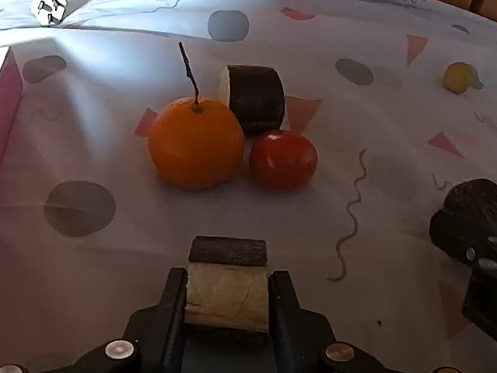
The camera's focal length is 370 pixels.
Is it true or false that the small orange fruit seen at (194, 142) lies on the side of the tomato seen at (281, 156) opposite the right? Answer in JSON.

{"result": "true"}

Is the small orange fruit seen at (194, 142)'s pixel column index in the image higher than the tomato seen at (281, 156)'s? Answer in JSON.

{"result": "no"}

